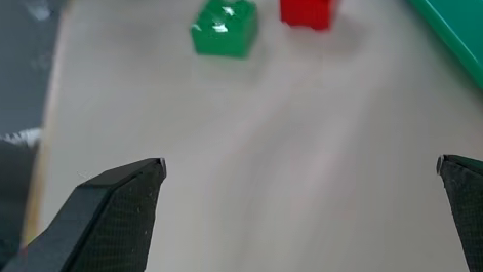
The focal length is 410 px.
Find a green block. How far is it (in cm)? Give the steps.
Location: (225, 27)
Edges: (193, 23), (256, 30)
Size in the image = √((256 − 193)² + (30 − 23)²) = 63 px
Real size ≈ 3.8 cm
Depth = focal length × real size ÷ size in the image = 410 × 3.8 ÷ 63 = 24.7 cm
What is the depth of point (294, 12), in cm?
25.0
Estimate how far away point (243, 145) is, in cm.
20.9
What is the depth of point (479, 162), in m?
0.091
